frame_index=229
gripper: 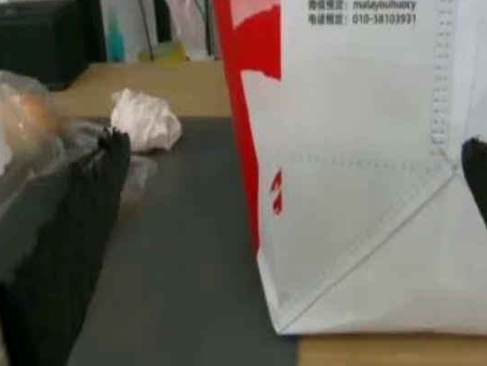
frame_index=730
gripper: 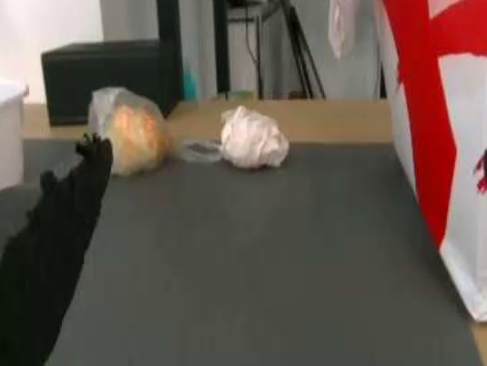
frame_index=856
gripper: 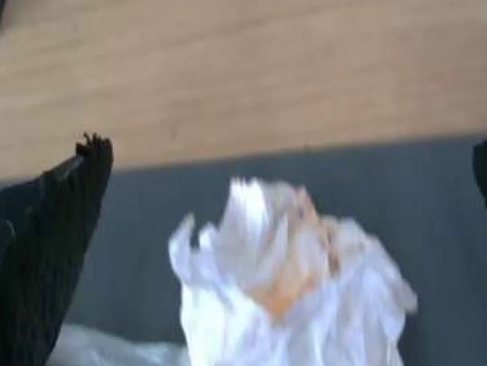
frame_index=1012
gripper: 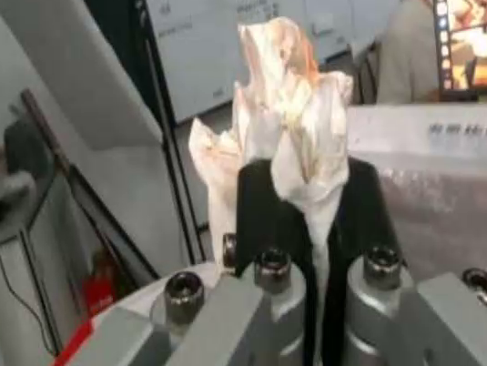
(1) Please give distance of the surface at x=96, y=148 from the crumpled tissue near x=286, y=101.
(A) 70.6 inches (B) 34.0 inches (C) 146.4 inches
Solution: (A)
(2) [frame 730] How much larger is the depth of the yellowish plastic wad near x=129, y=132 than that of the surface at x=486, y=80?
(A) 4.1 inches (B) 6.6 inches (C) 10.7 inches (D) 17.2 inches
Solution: (C)
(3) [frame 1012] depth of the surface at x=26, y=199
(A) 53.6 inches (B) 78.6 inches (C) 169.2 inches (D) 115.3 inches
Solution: (B)
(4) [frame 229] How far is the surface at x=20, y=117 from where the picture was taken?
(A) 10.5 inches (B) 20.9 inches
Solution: (B)
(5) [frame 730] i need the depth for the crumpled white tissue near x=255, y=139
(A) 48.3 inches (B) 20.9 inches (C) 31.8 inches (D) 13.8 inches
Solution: (B)
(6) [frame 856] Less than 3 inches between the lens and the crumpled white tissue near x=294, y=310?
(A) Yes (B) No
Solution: (B)
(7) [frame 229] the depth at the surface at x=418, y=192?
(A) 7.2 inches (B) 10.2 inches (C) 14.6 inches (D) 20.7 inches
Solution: (B)
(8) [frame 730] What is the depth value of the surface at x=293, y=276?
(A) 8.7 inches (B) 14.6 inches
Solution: (B)
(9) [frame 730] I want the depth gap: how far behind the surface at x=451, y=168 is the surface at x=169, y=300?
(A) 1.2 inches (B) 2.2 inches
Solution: (B)
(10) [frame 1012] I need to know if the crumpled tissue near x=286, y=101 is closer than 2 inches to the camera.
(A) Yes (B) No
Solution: (B)
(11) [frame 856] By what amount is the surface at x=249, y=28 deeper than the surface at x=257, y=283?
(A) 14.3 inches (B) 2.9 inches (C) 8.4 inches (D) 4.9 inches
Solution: (D)
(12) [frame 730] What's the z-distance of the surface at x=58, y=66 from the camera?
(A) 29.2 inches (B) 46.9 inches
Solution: (A)
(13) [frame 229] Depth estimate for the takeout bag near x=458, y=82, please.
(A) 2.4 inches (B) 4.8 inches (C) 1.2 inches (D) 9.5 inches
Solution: (D)
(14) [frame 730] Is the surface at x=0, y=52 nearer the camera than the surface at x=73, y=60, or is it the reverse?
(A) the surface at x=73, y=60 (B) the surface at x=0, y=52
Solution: (A)
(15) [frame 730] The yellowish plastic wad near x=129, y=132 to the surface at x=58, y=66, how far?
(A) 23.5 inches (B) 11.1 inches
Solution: (B)
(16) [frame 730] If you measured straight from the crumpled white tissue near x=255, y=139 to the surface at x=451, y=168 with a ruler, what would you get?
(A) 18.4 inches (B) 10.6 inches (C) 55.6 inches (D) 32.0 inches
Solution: (B)
